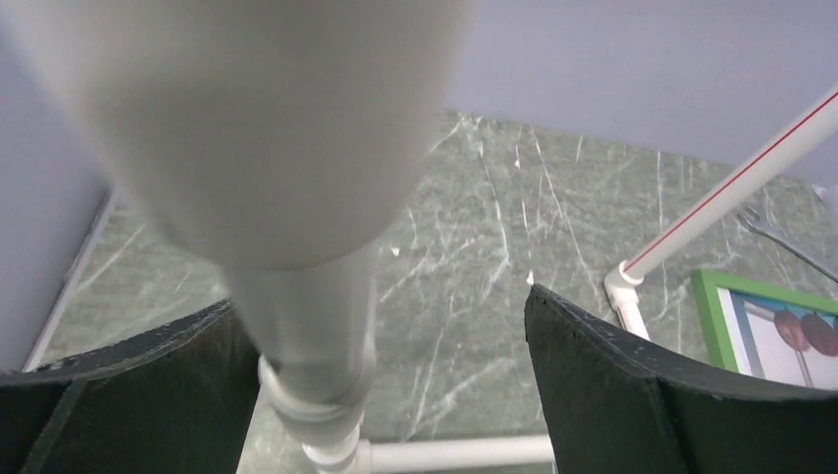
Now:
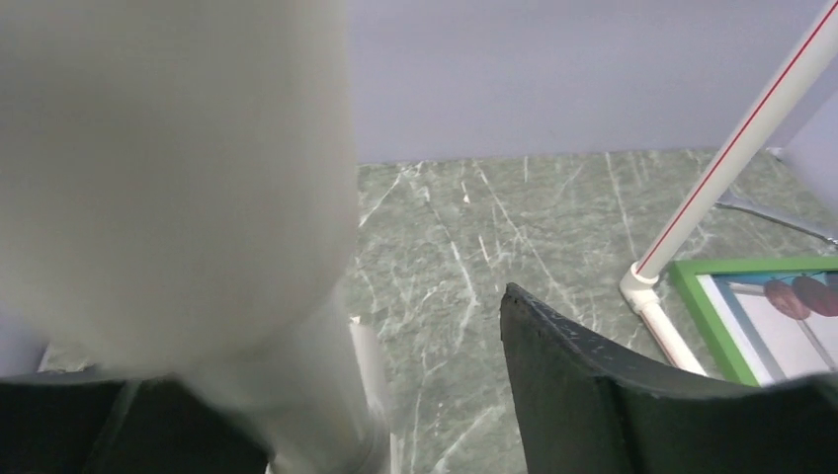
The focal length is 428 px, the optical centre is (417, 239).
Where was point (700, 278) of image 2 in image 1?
[719, 291]
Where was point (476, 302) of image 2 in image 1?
[508, 262]
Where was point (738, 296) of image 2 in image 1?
[749, 316]
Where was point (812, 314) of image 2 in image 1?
[811, 349]
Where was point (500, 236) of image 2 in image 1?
[542, 207]
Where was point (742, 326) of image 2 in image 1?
[744, 343]
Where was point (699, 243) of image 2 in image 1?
[724, 259]
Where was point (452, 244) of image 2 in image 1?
[496, 203]
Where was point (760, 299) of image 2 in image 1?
[768, 324]
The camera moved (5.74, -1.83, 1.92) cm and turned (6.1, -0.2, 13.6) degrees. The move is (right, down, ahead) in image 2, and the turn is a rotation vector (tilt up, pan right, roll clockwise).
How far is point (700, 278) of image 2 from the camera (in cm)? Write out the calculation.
Match in image 1: (719, 291)
Lens distortion: small
With the camera's turn undone = (719, 291) rotated by (-6.1, 0.2, -13.6) degrees = (733, 263)
Parallax in x = 733 - 700 = 33 px
Pixels from centre = 733 - 417 = 316 px
Depth = (focal length * move right - pixels from centre * move ahead) / parallax = (428 * 5.74 - 316 * 1.92) / 33 = (2456.72 - 606.72) / 33 = 1850 / 33 = 56.1 cm
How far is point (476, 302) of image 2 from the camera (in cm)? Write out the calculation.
Match in image 1: (508, 262)
Lens distortion: small
With the camera's turn undone = (508, 262) rotated by (-6.1, 0.2, -13.6) degrees = (519, 285)
Parallax in x = 519 - 476 = 43 px
Pixels from centre = 519 - 417 = 102 px
Depth = (focal length * move right - pixels from centre * move ahead) / parallax = (428 * 5.74 - 102 * 1.92) / 43 = (2456.72 - 195.84) / 43 = 2260.88 / 43 = 52.6 cm
